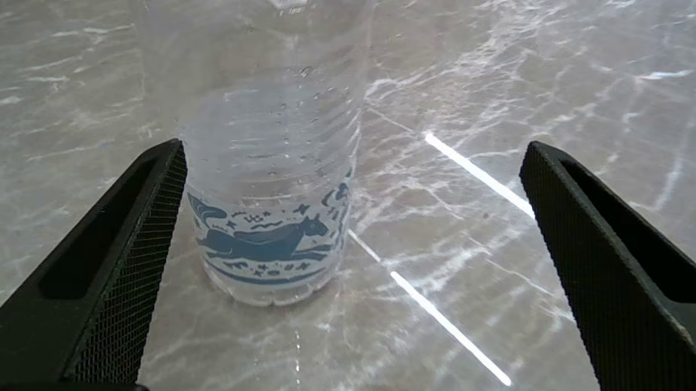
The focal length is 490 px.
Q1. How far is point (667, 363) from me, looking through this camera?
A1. around 7.6 centimeters

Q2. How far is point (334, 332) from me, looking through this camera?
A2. around 23.3 centimeters

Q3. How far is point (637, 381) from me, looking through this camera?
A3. around 8.2 centimeters

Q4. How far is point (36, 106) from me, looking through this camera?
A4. around 32.9 centimeters

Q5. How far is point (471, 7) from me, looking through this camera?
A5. around 46.1 centimeters

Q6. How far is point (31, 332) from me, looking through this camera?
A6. around 6.6 centimeters

